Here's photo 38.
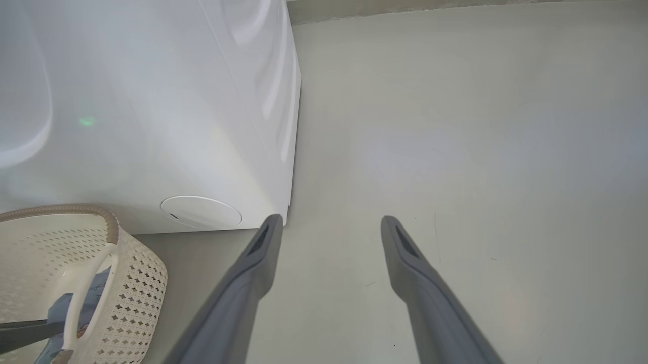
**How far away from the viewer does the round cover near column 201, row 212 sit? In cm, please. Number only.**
34.8

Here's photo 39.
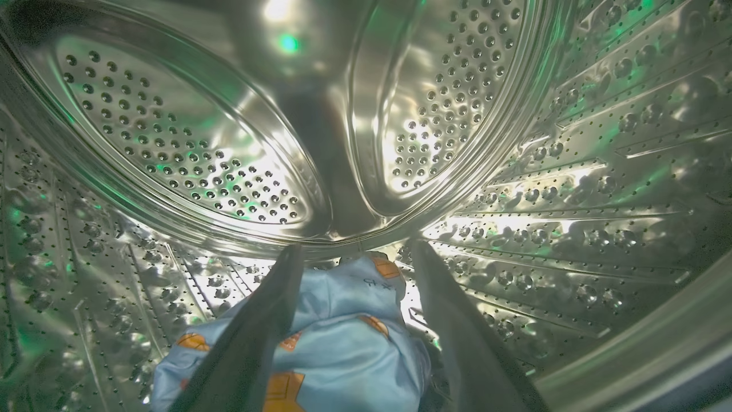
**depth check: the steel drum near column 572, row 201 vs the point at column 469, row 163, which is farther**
point at column 469, row 163

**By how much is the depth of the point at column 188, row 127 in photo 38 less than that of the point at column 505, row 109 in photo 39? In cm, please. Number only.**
6.9

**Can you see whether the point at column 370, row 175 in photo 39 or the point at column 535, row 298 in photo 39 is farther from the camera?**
point at column 370, row 175 in photo 39

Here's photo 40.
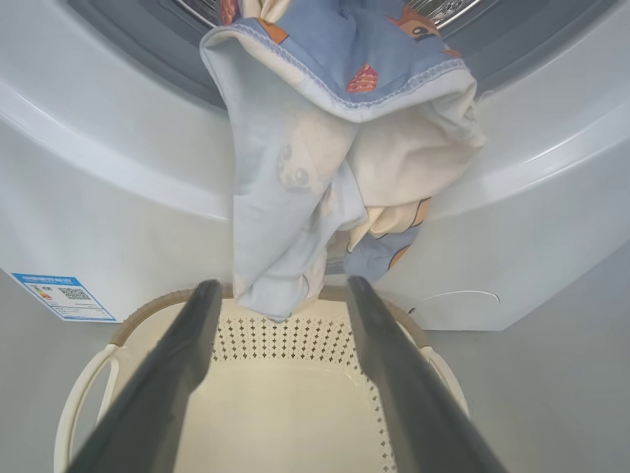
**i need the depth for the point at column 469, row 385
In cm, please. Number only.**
42.5

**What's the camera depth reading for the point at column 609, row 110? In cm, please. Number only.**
20.6

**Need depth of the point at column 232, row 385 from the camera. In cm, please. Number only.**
39.5

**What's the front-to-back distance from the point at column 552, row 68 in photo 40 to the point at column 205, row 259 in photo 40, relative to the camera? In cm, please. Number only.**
12.7

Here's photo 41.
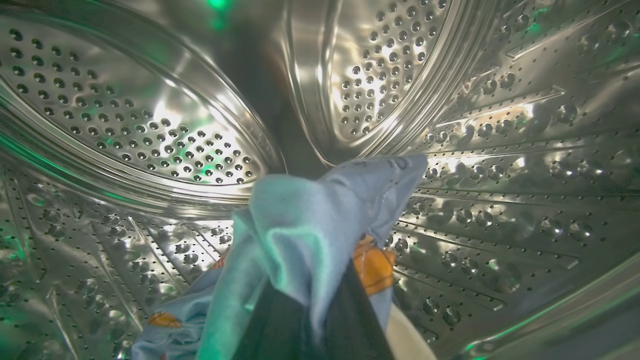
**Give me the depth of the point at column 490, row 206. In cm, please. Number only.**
20.9

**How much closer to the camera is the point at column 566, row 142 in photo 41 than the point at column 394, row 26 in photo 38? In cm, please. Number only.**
55.2

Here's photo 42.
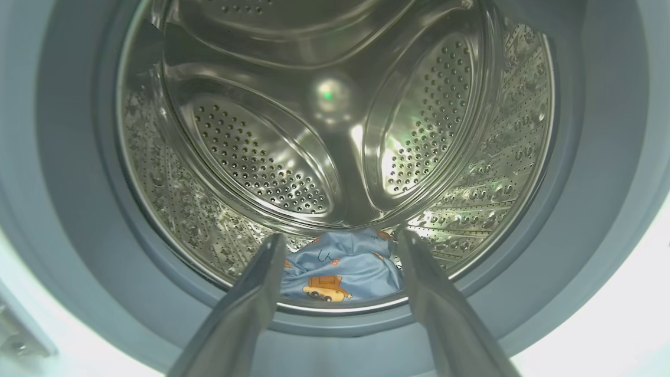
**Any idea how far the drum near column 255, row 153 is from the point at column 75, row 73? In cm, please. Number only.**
37.7

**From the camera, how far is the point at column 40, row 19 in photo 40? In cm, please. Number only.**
15.9

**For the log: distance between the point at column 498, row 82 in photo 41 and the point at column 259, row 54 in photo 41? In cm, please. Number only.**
22.0

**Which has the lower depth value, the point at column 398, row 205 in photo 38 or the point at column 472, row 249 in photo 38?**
point at column 472, row 249 in photo 38

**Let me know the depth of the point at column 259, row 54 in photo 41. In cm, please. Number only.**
22.8

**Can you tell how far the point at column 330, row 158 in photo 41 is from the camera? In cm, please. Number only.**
30.8

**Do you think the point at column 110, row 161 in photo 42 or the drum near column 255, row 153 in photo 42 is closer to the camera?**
point at column 110, row 161 in photo 42

